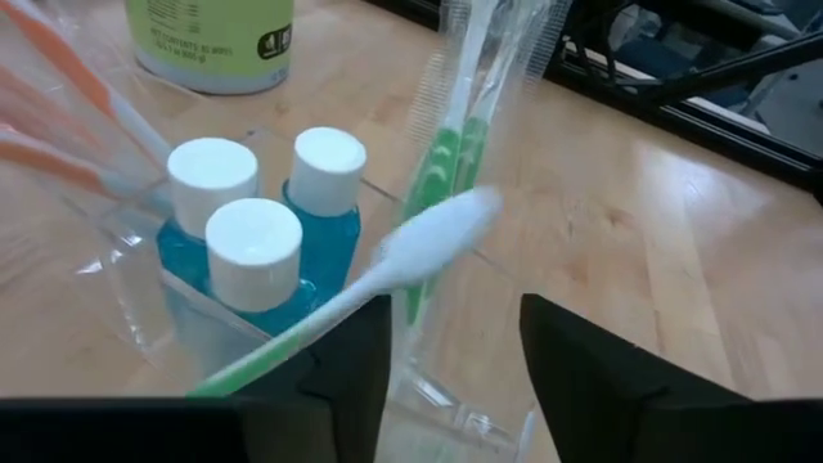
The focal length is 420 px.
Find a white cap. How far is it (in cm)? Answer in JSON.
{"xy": [329, 153], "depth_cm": 12.7}
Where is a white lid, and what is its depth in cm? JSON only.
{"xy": [252, 226], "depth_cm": 10.2}
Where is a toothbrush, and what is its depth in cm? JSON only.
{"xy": [444, 230], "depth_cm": 11.7}
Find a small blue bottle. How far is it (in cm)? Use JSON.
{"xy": [322, 187], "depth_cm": 12.6}
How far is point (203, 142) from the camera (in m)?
0.117
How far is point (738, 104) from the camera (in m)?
1.643
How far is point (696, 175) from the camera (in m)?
0.413
